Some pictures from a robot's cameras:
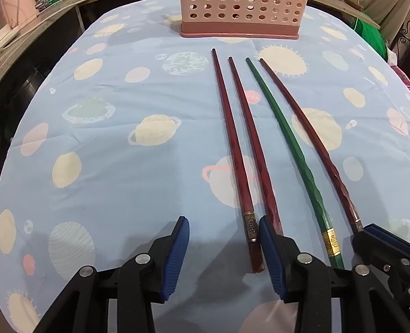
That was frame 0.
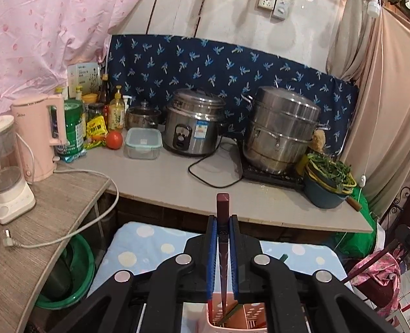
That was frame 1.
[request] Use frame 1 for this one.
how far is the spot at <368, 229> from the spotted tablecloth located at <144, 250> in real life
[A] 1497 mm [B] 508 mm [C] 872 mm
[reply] [C] 872 mm
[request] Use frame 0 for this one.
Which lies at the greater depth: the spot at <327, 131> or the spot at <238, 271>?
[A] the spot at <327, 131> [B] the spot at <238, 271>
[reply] [A] the spot at <327, 131>
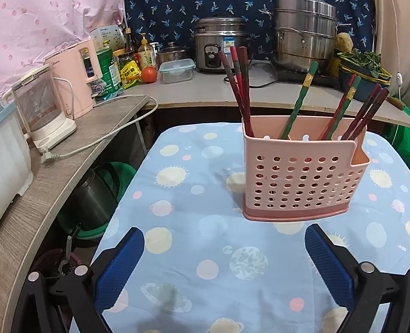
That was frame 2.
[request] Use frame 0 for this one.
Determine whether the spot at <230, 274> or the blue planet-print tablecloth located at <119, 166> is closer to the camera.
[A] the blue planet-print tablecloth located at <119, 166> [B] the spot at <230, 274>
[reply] [B] the spot at <230, 274>
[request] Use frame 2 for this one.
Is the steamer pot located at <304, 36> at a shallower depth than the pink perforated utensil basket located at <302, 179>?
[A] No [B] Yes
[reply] [A] No
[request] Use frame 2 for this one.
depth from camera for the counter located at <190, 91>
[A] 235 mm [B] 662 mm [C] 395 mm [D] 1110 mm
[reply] [B] 662 mm
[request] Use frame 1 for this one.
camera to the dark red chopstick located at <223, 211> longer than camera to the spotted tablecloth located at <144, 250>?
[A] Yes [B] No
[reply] [B] No
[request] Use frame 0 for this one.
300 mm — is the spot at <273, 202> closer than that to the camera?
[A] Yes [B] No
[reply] [A] Yes
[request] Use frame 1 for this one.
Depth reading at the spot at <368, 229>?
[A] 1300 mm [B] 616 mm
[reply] [B] 616 mm
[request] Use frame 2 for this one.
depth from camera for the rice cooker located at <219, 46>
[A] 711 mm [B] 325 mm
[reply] [A] 711 mm
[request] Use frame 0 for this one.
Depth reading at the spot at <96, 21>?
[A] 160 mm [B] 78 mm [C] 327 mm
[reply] [C] 327 mm
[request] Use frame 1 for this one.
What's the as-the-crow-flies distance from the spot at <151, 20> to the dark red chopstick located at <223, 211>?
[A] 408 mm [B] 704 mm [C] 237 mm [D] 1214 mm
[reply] [D] 1214 mm
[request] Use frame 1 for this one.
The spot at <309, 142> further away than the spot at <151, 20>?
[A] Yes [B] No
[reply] [B] No
